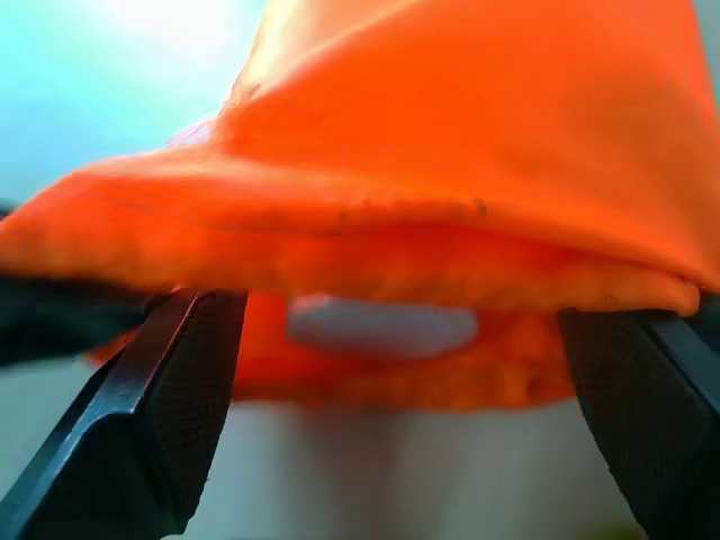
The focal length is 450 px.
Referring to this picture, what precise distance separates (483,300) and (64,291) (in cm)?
6.1

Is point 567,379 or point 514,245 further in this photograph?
point 567,379

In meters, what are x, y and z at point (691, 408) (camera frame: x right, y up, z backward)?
(0.044, -0.018, -0.057)

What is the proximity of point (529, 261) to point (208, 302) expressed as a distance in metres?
0.051

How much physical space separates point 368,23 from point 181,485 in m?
0.082

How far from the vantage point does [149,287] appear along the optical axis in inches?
2.58

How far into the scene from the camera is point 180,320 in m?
0.069

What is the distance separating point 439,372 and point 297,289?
6.4 centimetres

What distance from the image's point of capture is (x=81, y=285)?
0.065 meters

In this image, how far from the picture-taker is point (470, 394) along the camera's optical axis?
0.368 feet

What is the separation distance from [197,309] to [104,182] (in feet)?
0.076

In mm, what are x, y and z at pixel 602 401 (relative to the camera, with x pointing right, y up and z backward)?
(42, -22, -75)

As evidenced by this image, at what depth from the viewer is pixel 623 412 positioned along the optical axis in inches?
2.75

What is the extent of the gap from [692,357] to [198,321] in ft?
0.235

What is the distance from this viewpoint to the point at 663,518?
6.3 cm

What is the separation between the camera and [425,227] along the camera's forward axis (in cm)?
6.2

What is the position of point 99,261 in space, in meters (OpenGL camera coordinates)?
(-0.036, 0.001, -0.062)

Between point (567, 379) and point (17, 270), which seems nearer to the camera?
point (17, 270)

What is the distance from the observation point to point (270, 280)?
6.2 centimetres

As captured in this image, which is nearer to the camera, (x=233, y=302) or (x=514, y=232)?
(x=514, y=232)

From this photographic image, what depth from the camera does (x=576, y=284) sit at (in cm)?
6.4
